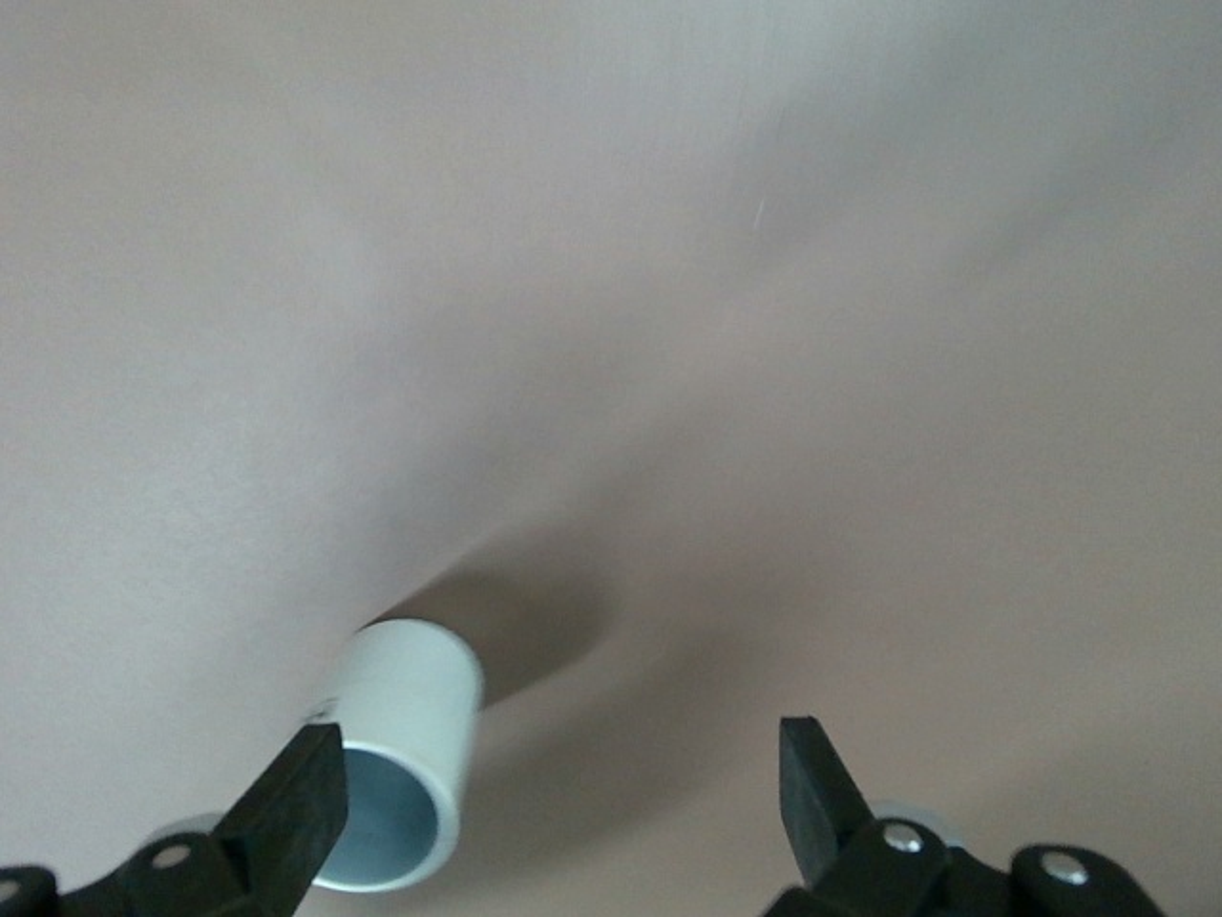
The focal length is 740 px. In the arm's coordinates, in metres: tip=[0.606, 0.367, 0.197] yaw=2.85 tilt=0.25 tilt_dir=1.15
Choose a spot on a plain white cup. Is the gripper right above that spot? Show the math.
Plain white cup: pixel (405, 772)
Spot straight below the gripper: (601, 439)
Offset right in the image: about -0.077 m
Offset up in the image: about -0.109 m
Image right, in the arm's axes = (cos(yaw), sin(yaw)) = (cos(2.85), sin(2.85)) = (-0.958, 0.287)
Image up, in the arm's axes = (-sin(yaw), cos(yaw)) = (-0.287, -0.958)
Move = offset right * image right + offset up * image up = -0.077 * (-0.958, 0.287) + (-0.109) * (-0.287, -0.958) = (0.105, 0.082) m
Target = tip + move = (0.606, 0.367) + (0.105, 0.082) = (0.711, 0.449) m
Length of the move = sqrt(0.105^2 + 0.082^2) = 0.133 m
Lined up (within 0.02 m)? 0.133 >= 0.02, so no
